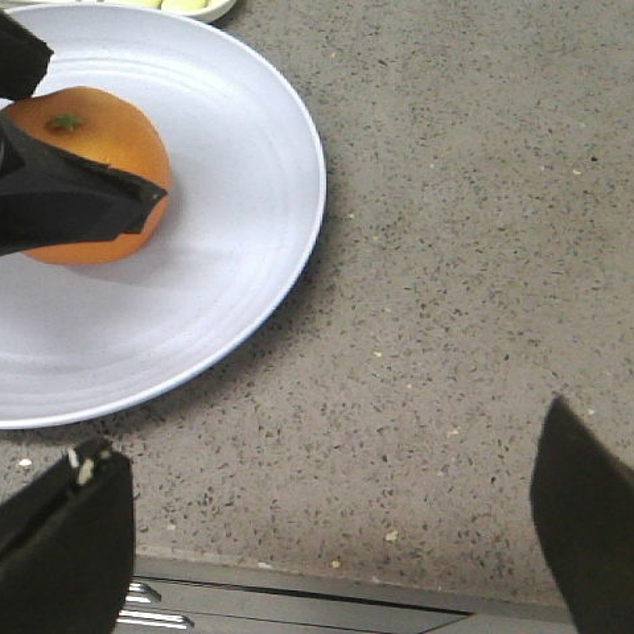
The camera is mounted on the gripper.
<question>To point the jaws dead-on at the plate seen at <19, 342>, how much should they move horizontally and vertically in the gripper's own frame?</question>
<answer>Left: 12.3 centimetres, then down: 3.7 centimetres.</answer>
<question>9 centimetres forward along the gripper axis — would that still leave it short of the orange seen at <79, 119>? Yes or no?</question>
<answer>Yes.</answer>
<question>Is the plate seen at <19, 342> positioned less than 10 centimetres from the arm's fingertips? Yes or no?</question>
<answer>No.</answer>
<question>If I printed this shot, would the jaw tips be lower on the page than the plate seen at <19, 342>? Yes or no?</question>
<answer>Yes.</answer>
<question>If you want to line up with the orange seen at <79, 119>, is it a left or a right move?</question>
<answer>Left!</answer>
